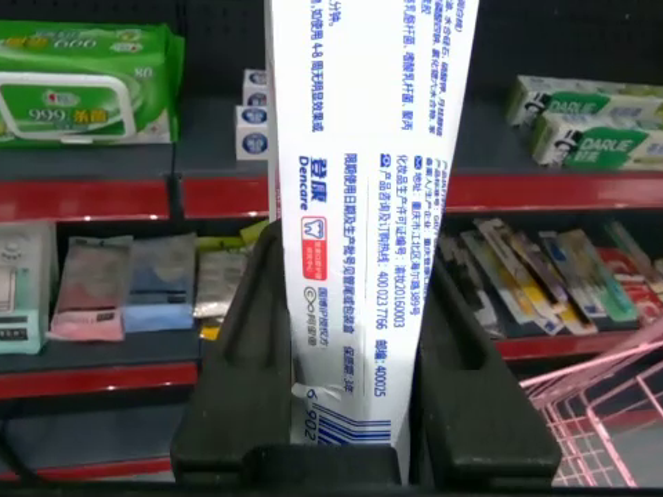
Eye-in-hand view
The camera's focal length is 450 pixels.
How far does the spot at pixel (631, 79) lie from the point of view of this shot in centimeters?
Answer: Approx. 81.8 cm.
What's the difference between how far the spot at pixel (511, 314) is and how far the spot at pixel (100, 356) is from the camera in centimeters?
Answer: Approx. 15.7 cm.
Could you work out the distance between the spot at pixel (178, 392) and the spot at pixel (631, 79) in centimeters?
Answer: Approx. 114.5 cm.
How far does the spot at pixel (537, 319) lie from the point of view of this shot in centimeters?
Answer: Approx. 90.9 cm.
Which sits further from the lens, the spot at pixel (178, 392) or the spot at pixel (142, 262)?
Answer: The spot at pixel (178, 392).
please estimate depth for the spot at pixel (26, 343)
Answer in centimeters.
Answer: Approx. 71.5 cm.
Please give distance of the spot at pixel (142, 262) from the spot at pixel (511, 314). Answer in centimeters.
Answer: Approx. 71.0 cm.
